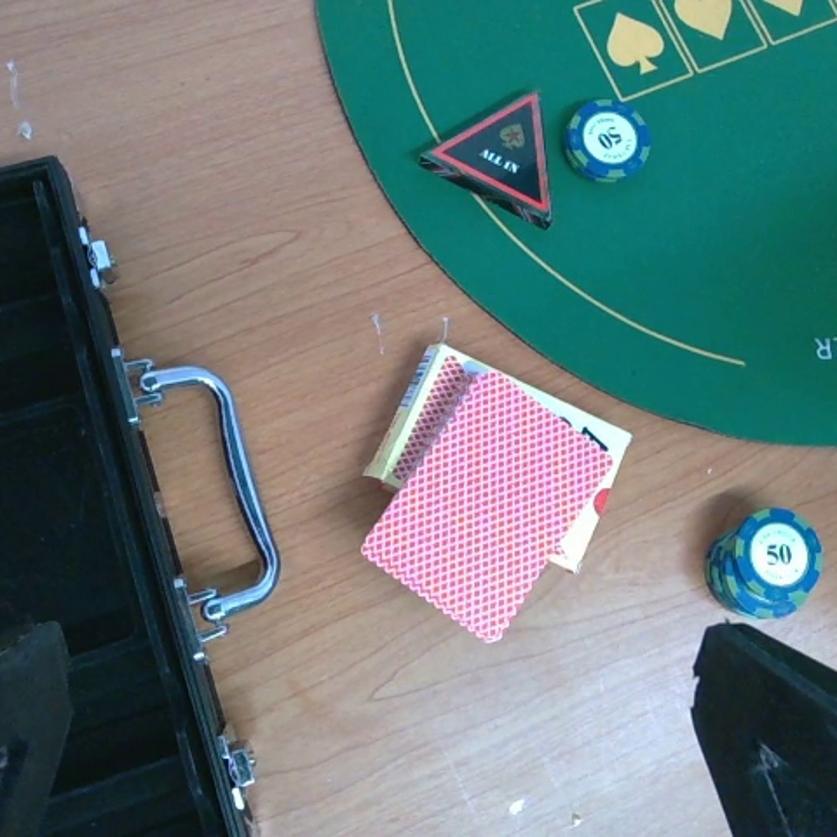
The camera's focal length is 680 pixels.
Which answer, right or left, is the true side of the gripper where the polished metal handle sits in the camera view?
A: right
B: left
B
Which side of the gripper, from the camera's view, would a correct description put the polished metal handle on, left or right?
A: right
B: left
B
